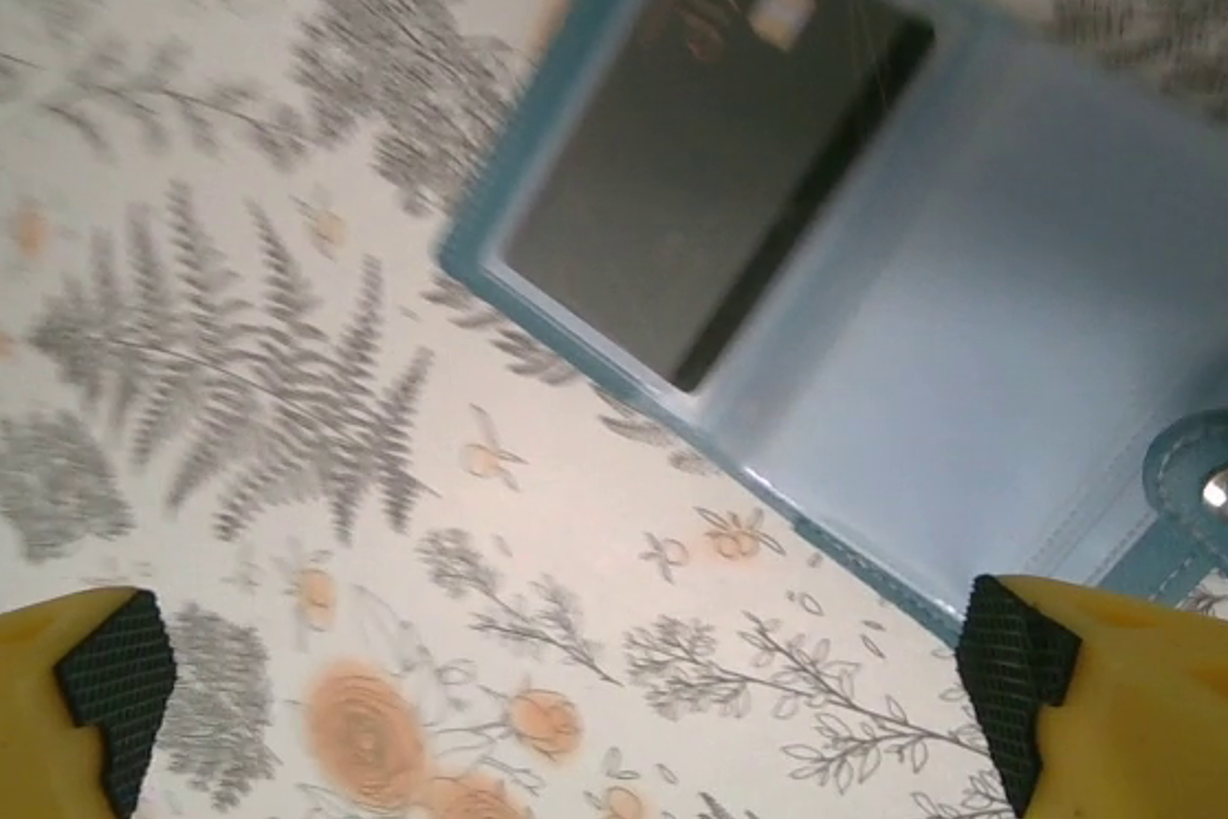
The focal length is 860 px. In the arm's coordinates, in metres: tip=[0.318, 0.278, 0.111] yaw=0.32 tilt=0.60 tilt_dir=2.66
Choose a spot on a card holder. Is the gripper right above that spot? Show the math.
Card holder: at (916, 267)
Where the gripper would land: (750, 458)
Gap right in the picture ≈ 0.032 m
Gap up in the picture ≈ 0.038 m
Picture right, in the arm's axes = (cos(yaw), sin(yaw)) = (cos(0.32), sin(0.32)) = (0.949, 0.315)
Picture up, in the arm's axes = (-sin(yaw), cos(yaw)) = (-0.315, 0.949)
Move = gap right × picture right + gap up × picture up = 0.032 × (0.949, 0.315) + 0.038 × (-0.315, 0.949) = (0.018, 0.046) m
New position = tip + move = (0.318, 0.278) + (0.018, 0.046) = (0.336, 0.324) m
Distance to move = √(0.018² + 0.046²) = 0.049 m
Lined up (within 0.02 m)? 0.049 ≥ 0.02, so no
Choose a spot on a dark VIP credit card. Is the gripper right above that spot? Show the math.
Dark VIP credit card: at (760, 64)
Where the gripper would land: (750, 458)
Gap right in the picture ≈ 0.004 m
Gap up in the picture ≈ 0.078 m
Picture right, in the arm's axes = (cos(yaw), sin(yaw)) = (cos(0.32), sin(0.32)) = (0.949, 0.315)
Picture up, in the arm's axes = (-sin(yaw), cos(yaw)) = (-0.315, 0.949)
Move = gap right × picture right + gap up × picture up = 0.004 × (0.949, 0.315) + 0.078 × (-0.315, 0.949) = (-0.021, 0.075) m
New position = tip + move = (0.318, 0.278) + (-0.021, 0.075) = (0.297, 0.353) m
Distance to move = √((-0.021)² + 0.075²) = 0.078 m
Lined up (within 0.02 m)? 0.078 ≥ 0.02, so no
